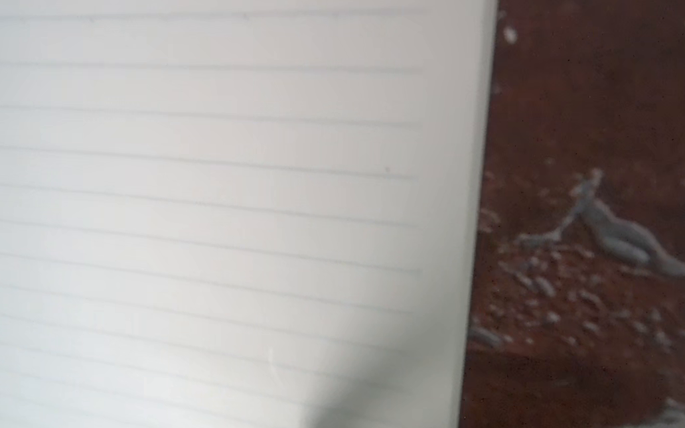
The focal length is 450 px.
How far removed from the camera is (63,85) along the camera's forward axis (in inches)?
3.56

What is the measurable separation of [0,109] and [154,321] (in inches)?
2.01

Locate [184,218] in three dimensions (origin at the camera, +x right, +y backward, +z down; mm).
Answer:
(-31, -93, 1)

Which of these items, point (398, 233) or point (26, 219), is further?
point (26, 219)

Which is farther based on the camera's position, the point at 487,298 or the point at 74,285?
the point at 74,285

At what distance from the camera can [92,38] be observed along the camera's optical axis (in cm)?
8.6

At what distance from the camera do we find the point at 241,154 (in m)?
0.085

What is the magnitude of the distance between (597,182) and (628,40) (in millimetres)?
20

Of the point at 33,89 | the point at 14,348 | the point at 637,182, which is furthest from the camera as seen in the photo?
the point at 14,348

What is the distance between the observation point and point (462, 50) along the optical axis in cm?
7.1

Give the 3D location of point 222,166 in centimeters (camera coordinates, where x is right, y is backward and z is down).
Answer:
(-2.2, -8.7, -0.8)

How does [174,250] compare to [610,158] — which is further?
[174,250]

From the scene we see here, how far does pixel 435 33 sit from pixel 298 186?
3.4 cm

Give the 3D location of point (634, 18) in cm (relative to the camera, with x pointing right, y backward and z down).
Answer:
(4.2, -6.3, -2.6)

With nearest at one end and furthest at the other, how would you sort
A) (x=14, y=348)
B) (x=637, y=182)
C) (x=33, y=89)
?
(x=637, y=182) → (x=33, y=89) → (x=14, y=348)

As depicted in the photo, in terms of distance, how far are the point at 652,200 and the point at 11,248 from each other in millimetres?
132

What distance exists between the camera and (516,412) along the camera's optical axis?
0.083m

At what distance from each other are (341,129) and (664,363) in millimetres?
67

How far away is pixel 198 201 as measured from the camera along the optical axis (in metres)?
0.091

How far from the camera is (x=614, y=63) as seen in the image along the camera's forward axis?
0.065 metres

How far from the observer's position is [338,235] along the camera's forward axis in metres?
0.086

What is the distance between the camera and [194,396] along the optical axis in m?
0.107
